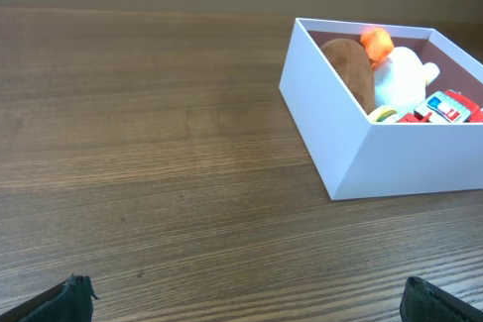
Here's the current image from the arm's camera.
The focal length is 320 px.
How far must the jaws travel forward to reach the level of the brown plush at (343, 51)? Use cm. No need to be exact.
about 28 cm
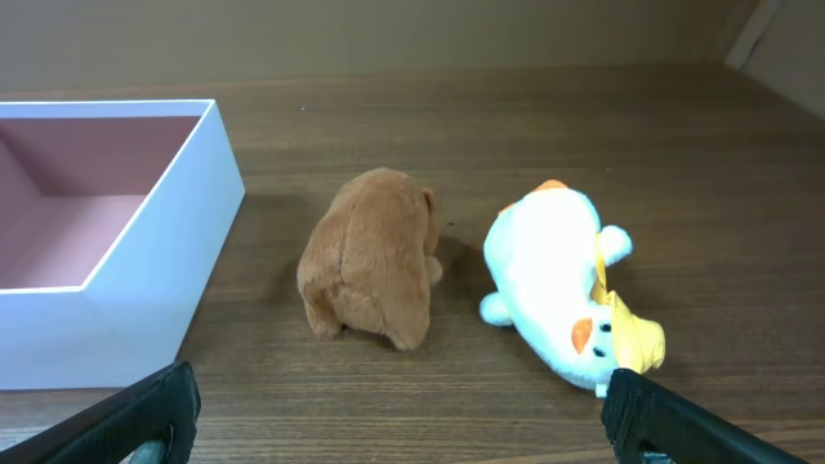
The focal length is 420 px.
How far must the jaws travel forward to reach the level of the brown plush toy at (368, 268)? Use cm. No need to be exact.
about 12 cm
